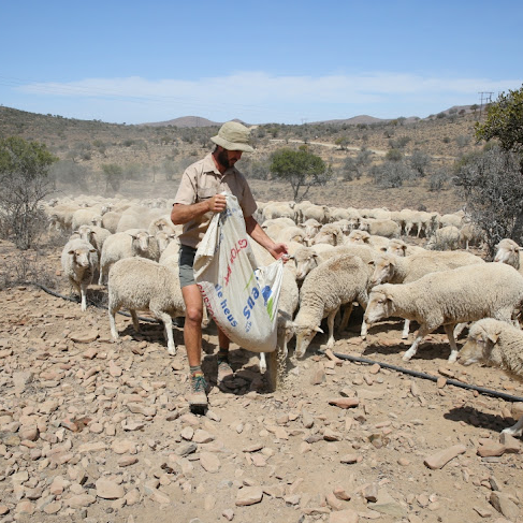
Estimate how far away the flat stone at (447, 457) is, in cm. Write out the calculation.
Edge pixels: (426, 466), (465, 446)
Actual size ≈ 37.7 cm
Apparent size = √((465 − 426)² + (466 − 446)²) = 44 px
Focal length ≈ 430 px
Distance from the camera = focal length × actual size ÷ apparent size = 430 × 37.7 ÷ 44 = 368.4 cm
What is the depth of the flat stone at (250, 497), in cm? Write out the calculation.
Edge pixels: (235, 496), (263, 496)
Actual size ≈ 20.4 cm
Apparent size = 263 − 235 = 28 px
Distance from the camera = focal length × actual size ÷ apparent size = 430 × 20.4 ÷ 28 = 313.3 cm
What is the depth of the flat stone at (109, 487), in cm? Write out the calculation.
Edge pixels: (95, 490), (124, 490)
Actual size ≈ 21.8 cm
Apparent size = 124 − 95 = 29 px
Distance from the camera = focal length × actual size ÷ apparent size = 430 × 21.8 ÷ 29 = 323.2 cm
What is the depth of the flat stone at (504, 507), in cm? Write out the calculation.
Edge pixels: (490, 493), (519, 516)
Actual size ≈ 27.2 cm
Apparent size = √((519 − 490)² + (516 − 493)²) = 37 px
Distance from the camera = focal length × actual size ÷ apparent size = 430 × 27.2 ÷ 37 = 316.1 cm
